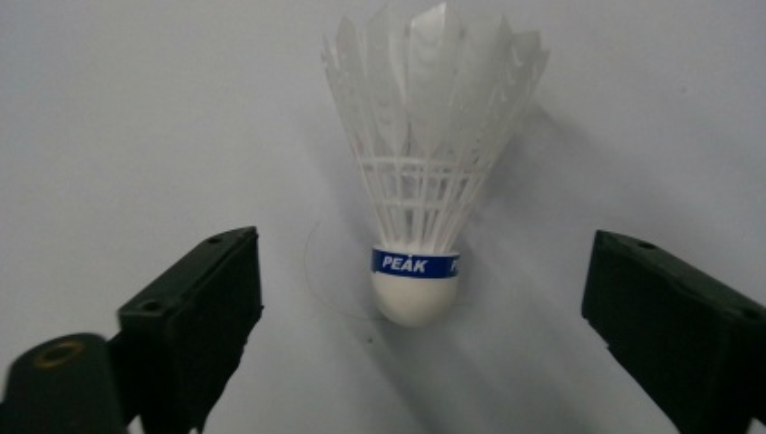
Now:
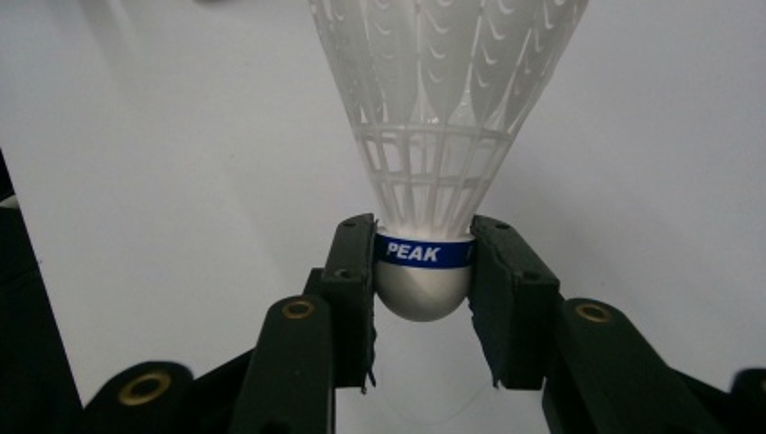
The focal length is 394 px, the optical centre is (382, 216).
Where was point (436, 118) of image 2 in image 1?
moved
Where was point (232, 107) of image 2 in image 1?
out of view
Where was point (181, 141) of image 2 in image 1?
out of view
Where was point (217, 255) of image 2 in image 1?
[128, 115]
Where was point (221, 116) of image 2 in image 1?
out of view
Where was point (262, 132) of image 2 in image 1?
out of view
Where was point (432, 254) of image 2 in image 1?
moved
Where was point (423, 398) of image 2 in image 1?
hidden
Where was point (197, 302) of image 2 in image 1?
[105, 178]
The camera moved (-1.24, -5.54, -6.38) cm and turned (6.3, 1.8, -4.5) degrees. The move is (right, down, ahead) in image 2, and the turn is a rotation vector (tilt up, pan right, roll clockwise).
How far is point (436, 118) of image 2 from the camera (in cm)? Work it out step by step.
Same point in image 1: it moved, so can't triangulate
Depth by eye ≈ 6.6 cm
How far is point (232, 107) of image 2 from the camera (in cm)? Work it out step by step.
Same point in image 1: out of view, so can't triangulate
Depth by eye ≈ 26.4 cm
